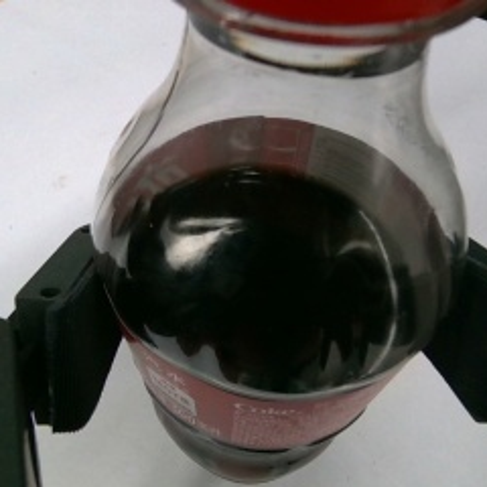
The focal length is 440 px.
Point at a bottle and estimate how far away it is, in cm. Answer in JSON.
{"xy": [281, 238], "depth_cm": 6.8}
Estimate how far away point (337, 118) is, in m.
0.06
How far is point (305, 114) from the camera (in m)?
0.06
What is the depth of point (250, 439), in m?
0.09
